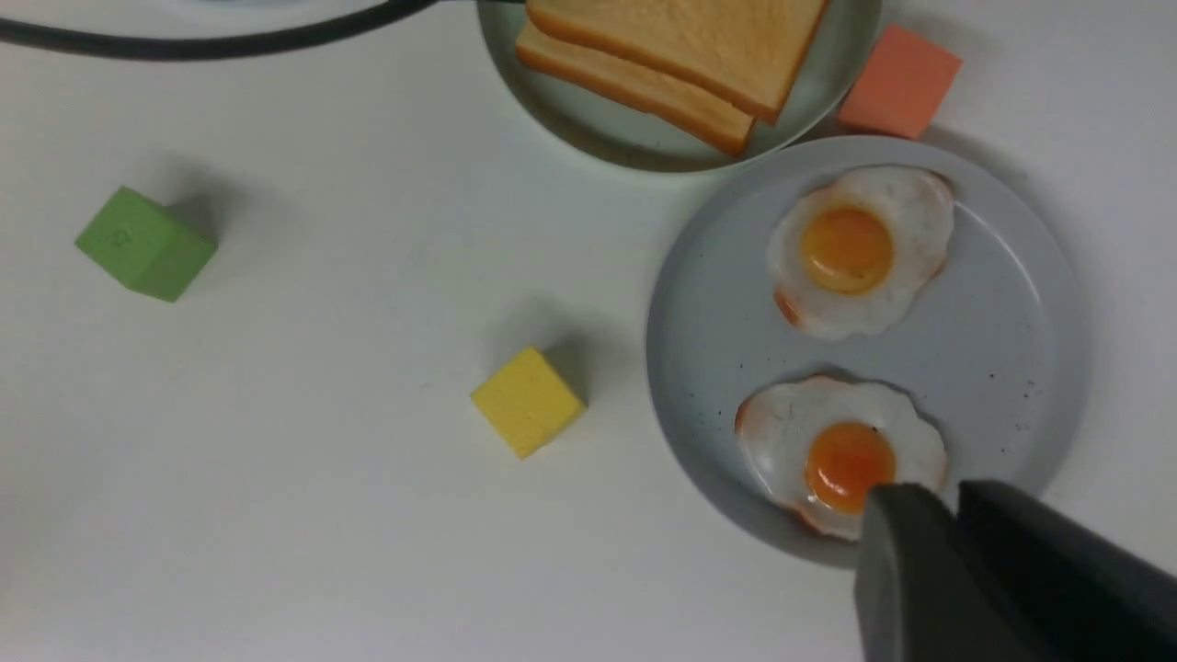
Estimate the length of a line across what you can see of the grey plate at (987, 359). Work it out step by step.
Actual size ~ 18.9 cm
Endpoints: (659, 419), (1065, 261)
Size in the image = sqrt((1065 - 659)**2 + (419 - 261)**2) = 436 px
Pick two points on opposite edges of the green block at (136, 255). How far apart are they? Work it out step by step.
Actual size ~ 3.6 cm
Endpoints: (118, 280), (170, 213)
Size in the image = sqrt((170 - 118)**2 + (280 - 213)**2) = 85 px
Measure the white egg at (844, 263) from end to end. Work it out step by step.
Actual size ~ 9.0 cm
Endpoints: (794, 325), (923, 170)
Size in the image = sqrt((923 - 794)**2 + (325 - 170)**2) = 202 px
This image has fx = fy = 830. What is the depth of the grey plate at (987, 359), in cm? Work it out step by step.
Depth = focal length * actual size / size in the image = 830 * 18.9 / 436 = 36.0 cm
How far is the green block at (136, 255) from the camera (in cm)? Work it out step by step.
Depth = focal length * actual size / size in the image = 830 * 3.6 / 85 = 35.2 cm
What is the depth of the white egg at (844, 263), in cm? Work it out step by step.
Depth = focal length * actual size / size in the image = 830 * 9.0 / 202 = 37.0 cm
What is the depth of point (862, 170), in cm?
37.9
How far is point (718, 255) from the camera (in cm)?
38.5
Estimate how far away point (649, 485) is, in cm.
37.8
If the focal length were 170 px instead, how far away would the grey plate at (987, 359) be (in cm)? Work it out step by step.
Depth = focal length * actual size / size in the image = 170 * 18.9 / 436 = 7.4 cm
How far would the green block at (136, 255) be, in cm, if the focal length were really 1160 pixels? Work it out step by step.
Depth = focal length * actual size / size in the image = 1160 * 3.6 / 85 = 49.1 cm
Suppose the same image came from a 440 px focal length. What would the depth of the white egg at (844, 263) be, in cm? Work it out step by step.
Depth = focal length * actual size / size in the image = 440 * 9.0 / 202 = 19.6 cm
